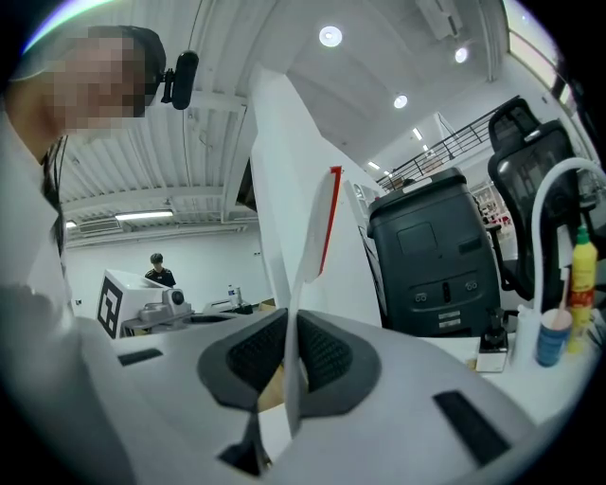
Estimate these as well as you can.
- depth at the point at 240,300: 1.49 m
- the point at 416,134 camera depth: 3.51 m
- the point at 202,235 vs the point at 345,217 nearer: The point at 345,217
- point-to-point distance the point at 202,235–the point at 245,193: 1.79 m
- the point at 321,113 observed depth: 3.20 m
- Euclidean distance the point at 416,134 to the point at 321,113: 3.53 m
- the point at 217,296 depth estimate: 3.16 m
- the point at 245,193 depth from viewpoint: 2.85 m
